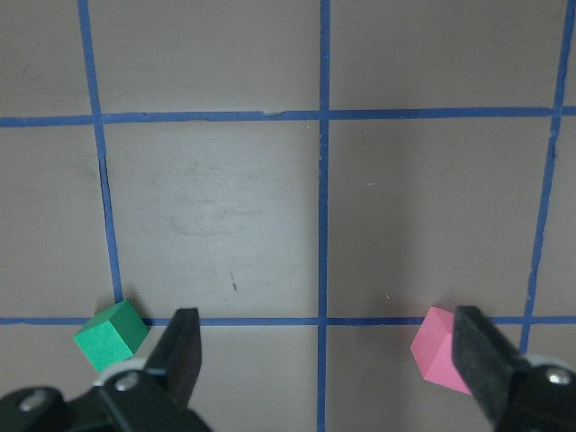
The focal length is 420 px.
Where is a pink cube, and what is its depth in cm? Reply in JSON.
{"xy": [430, 346], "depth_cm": 45.2}
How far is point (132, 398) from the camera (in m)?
0.093
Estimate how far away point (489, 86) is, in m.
0.426
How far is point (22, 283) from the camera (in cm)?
49.0
